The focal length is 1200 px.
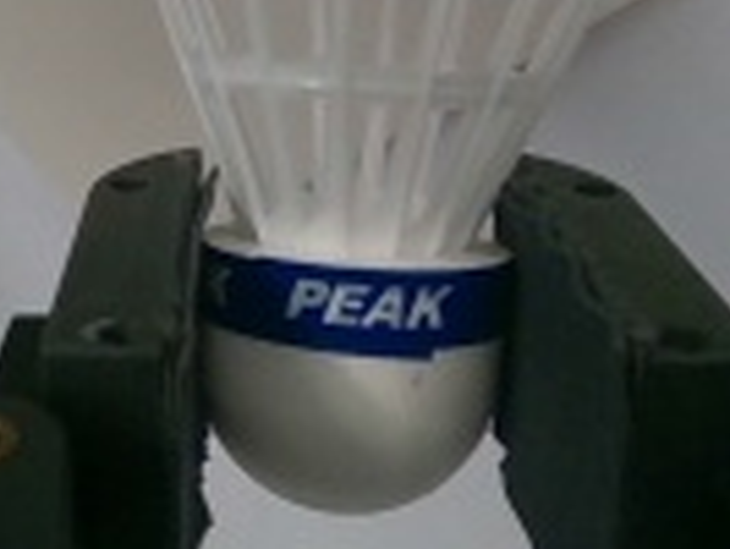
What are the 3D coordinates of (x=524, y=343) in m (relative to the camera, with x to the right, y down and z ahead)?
(0.011, 0.005, 0.087)

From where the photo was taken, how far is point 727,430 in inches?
2.94

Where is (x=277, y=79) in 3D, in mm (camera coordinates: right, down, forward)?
(-5, -12, 70)

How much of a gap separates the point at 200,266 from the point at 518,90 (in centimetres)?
2.5

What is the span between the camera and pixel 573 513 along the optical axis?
0.08 meters

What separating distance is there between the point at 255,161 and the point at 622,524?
3.1cm

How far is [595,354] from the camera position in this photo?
0.08 metres

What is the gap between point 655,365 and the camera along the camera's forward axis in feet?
0.24

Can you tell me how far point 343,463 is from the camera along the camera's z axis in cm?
8.3

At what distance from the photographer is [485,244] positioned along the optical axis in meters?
0.09

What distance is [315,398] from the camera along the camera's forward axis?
80mm

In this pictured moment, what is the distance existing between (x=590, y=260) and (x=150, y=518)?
33 mm

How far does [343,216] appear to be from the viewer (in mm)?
75

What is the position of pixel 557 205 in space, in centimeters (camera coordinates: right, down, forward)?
(1.4, -0.5, 8.9)

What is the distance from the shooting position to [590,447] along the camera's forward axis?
0.08 meters
